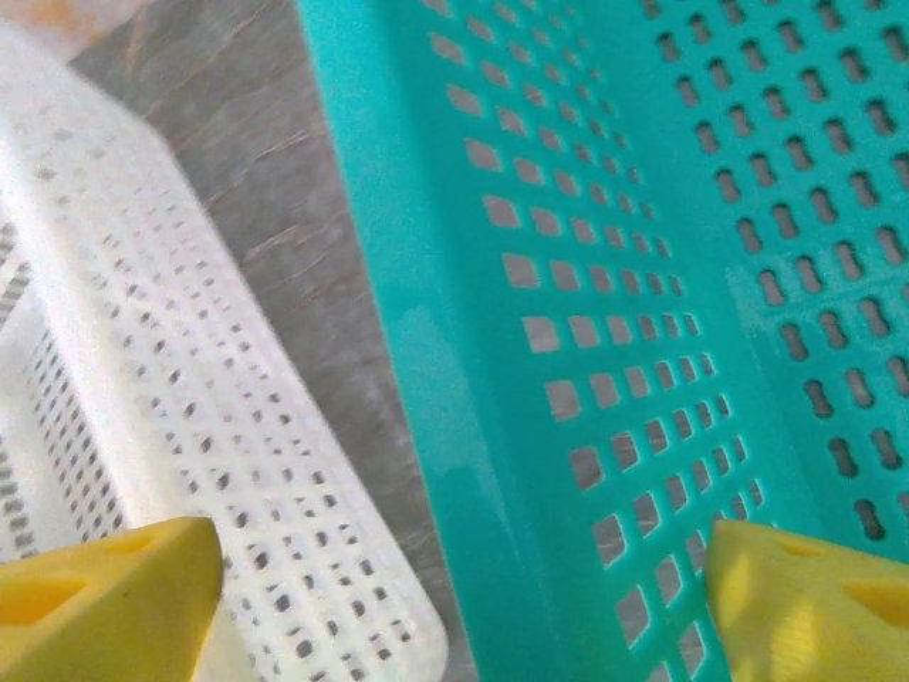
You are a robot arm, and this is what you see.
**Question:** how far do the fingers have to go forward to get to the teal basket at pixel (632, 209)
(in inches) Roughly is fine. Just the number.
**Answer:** 3

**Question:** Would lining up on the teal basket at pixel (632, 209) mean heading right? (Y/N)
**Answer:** Y.

